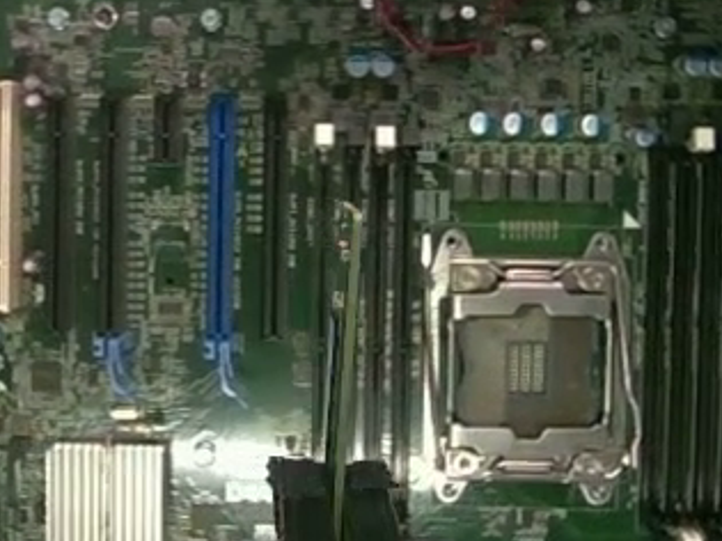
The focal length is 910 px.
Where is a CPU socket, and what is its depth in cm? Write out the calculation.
Location: (530, 383)
Edges: (531, 481), (536, 260)
Span in pixels = √((536 - 531)² + (481 - 260)²) = 221 px
Actual span ≈ 8.3 cm
Distance from the camera = focal length · actual span / span in pixels = 910 · 8.3 / 221 = 34.2 cm
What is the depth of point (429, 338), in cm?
33.9
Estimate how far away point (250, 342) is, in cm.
34.3
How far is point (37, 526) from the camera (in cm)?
34.7
